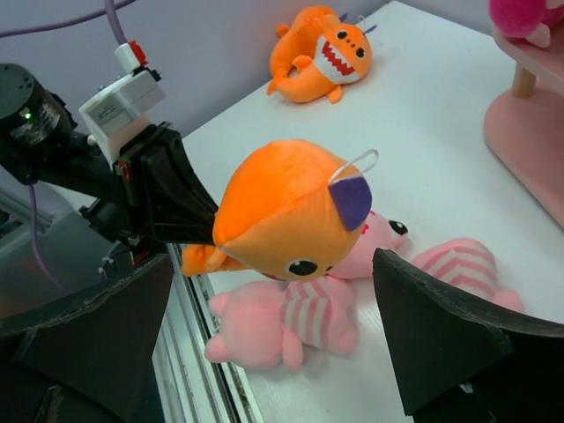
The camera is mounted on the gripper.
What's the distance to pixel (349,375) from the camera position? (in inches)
about 16.8 inches

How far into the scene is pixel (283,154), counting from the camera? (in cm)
about 23.0 centimetres

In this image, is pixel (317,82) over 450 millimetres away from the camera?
yes

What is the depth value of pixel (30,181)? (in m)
about 0.296 metres

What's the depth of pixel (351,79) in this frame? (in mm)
about 710 millimetres

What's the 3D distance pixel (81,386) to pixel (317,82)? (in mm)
about 712 millimetres

